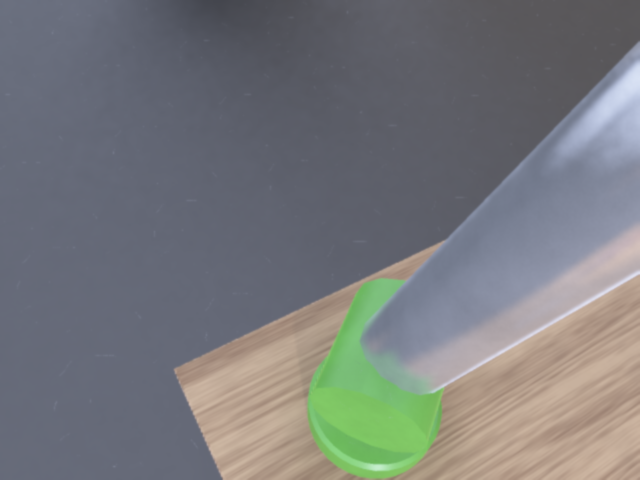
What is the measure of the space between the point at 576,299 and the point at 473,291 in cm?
5.0

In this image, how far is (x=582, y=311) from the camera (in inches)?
24.93

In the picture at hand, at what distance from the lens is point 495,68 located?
2.297 metres

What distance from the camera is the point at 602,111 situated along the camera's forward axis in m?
0.210

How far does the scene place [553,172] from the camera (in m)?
0.233

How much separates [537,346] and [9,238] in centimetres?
157.3

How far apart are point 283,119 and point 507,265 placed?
1.842 m

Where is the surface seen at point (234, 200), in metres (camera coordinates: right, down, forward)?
(-0.277, -0.128, 1.788)

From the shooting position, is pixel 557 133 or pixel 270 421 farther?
pixel 270 421

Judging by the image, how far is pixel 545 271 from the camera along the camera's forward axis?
25.3 cm

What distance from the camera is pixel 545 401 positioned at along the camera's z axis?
565 mm

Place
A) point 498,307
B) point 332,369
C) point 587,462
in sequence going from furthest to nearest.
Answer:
point 587,462 > point 332,369 > point 498,307

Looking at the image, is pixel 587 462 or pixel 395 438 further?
pixel 587 462

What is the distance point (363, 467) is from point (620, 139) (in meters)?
0.377

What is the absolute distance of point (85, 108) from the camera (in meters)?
2.017

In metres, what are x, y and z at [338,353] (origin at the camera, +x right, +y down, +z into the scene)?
(0.014, 0.089, 0.432)

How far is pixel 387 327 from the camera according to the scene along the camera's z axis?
1.246ft

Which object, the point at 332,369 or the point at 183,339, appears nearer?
the point at 332,369

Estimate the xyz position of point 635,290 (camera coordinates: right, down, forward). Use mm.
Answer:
(374, 60, 655)

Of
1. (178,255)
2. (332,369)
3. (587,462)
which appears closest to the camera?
(332,369)

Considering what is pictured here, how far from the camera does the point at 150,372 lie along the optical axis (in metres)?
1.422

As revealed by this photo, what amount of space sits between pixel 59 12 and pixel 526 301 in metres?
2.636

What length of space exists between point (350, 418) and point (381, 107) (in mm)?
1802
